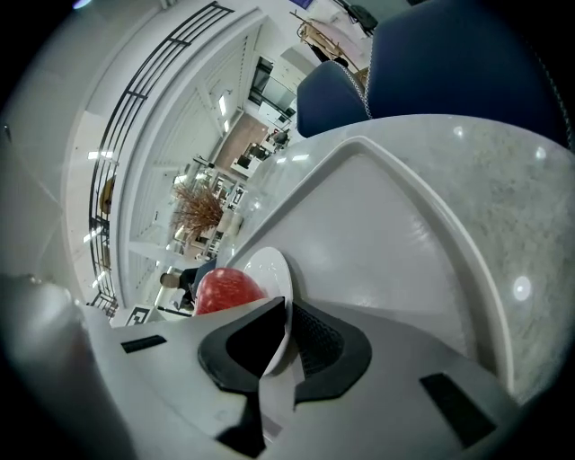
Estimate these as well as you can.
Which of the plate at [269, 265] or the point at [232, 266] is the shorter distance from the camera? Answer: plate at [269, 265]
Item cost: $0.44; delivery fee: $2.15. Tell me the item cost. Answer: The item costs $0.44.
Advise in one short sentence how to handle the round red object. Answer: Grip it gently around its sides so it isn't bruised or dropped.
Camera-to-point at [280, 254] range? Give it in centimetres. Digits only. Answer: 15.4
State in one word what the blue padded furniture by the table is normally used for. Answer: Sitting
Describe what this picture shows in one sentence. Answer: A gripper's fingers close around a white object beside a shiny red item and a pale tray on a marble-look table, with blue chairs and a bright multi-level interior behind.
